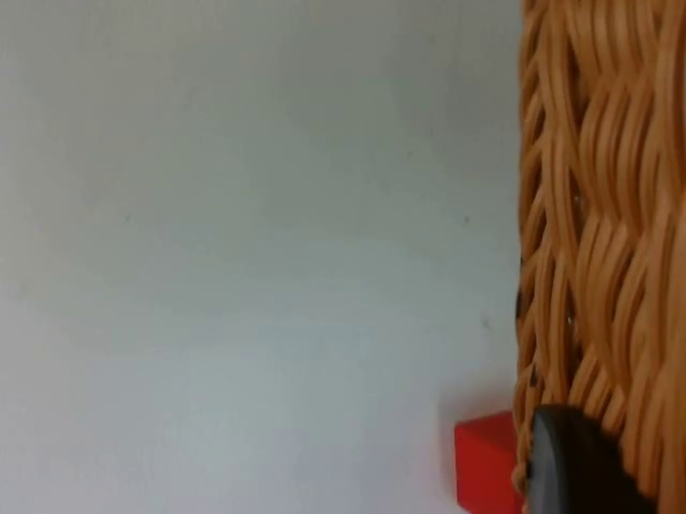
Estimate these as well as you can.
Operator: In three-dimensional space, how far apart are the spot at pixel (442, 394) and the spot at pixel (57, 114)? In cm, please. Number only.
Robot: 23.3
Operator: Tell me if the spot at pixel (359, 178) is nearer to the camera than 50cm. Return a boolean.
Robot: true
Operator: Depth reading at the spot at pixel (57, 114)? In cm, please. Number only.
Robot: 26.7
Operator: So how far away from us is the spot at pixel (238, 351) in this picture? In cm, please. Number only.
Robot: 30.6
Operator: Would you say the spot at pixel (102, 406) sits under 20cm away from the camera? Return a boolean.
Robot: false
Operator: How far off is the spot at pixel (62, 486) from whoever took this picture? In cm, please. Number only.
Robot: 27.7
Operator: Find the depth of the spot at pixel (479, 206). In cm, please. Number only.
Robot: 36.1
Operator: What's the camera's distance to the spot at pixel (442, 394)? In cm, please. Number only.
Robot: 36.0
